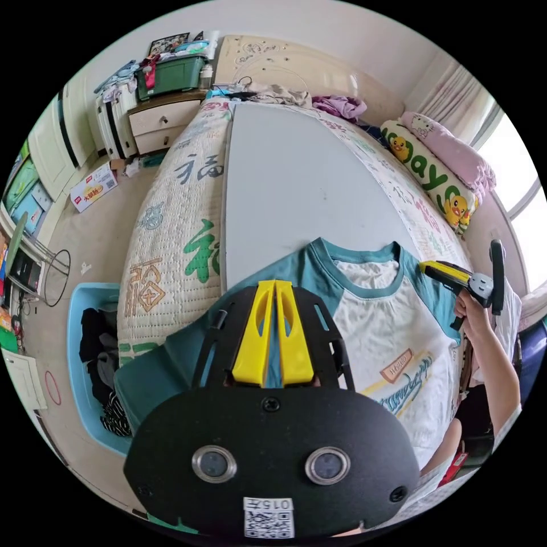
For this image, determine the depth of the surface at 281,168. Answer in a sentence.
From the viewpoint of this photo, the surface at 281,168 is 29.1cm away.
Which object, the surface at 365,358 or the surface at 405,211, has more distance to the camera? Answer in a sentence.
Ranking the surface at 365,358 and the surface at 405,211 by depth, the farther comes out as the surface at 405,211.
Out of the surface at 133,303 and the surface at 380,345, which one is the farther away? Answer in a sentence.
Comparing the surface at 133,303 with the surface at 380,345, the object at greater depth is the surface at 380,345.
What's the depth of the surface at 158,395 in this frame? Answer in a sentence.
The surface at 158,395 sits 12.2cm from the camera.
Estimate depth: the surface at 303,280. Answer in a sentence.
Along the camera's viewing axis, the surface at 303,280 is 19.5cm out.
